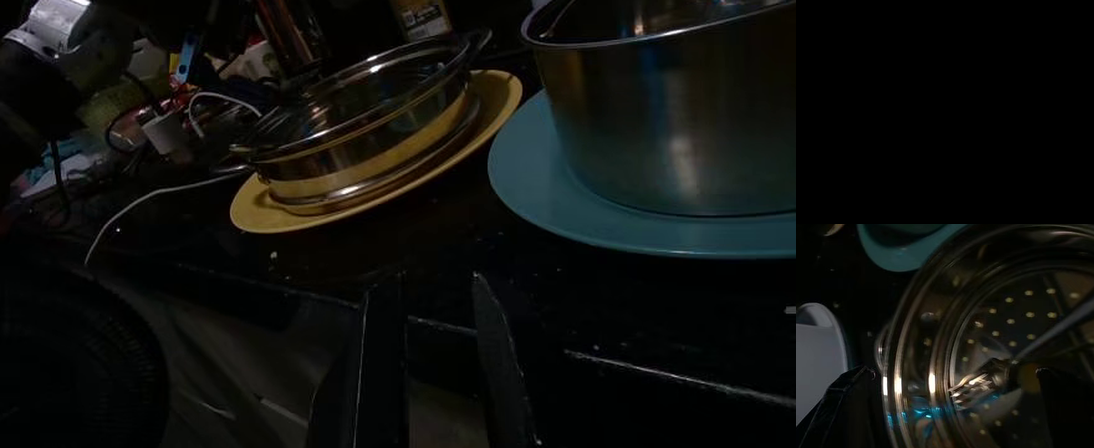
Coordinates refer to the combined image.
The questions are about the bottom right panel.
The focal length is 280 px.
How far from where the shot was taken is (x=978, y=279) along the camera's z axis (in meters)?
0.201

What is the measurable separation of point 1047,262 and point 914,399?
0.442 feet

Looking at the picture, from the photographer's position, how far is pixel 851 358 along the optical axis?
0.333 metres

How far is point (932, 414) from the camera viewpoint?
21.7 centimetres

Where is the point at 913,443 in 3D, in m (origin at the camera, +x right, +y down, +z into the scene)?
(-0.023, 0.079, 0.205)

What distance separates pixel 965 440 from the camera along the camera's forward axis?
0.210 m

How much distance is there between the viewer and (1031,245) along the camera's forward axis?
0.563 ft

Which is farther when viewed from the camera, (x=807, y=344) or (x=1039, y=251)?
(x=807, y=344)

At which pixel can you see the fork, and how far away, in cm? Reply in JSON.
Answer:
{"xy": [977, 386], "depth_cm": 20.7}

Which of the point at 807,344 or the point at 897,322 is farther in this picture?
the point at 807,344

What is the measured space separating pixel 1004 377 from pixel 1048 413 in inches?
3.66

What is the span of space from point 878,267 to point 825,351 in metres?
0.117

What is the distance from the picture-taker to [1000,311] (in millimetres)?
205

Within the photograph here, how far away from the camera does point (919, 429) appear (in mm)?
211

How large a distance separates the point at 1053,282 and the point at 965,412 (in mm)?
109

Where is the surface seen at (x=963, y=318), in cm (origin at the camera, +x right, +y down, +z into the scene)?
(1.4, -1.3, 21.7)

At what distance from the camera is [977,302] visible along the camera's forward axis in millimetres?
211
